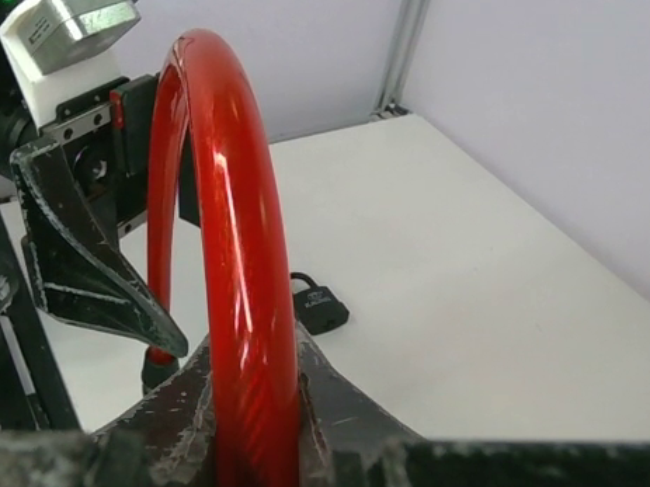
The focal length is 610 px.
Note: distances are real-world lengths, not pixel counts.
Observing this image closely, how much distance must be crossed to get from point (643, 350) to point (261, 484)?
2.571 ft

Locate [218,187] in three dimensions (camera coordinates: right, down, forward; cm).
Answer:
(-1.6, -0.8, 9.0)

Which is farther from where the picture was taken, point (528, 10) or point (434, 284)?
point (528, 10)

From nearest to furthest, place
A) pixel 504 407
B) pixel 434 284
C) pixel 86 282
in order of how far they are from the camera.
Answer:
pixel 86 282, pixel 504 407, pixel 434 284

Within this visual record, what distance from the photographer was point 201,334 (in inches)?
25.27

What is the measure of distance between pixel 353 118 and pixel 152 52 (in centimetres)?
42.5

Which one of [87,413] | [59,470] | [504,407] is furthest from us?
[504,407]

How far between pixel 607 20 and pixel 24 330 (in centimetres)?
77.4

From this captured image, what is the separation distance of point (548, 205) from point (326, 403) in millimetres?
891

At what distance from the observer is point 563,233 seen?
0.902 metres

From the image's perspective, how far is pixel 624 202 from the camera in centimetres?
82.6

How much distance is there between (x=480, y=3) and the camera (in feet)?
3.024

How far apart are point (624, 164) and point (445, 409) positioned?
16.22 inches

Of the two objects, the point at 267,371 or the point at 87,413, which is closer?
the point at 267,371

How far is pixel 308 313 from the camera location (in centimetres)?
66.2

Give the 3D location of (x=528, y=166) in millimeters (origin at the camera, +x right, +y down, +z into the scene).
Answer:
(296, -113, 929)

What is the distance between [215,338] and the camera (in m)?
0.086

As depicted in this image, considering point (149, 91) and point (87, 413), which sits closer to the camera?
point (149, 91)

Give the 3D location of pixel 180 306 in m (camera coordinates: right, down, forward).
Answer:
(-0.163, 0.071, 0.665)

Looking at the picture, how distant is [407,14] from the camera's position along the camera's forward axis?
3.335ft

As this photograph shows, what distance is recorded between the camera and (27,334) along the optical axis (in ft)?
1.964

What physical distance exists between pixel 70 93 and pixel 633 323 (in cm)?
73.2

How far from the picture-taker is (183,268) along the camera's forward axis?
0.706 m
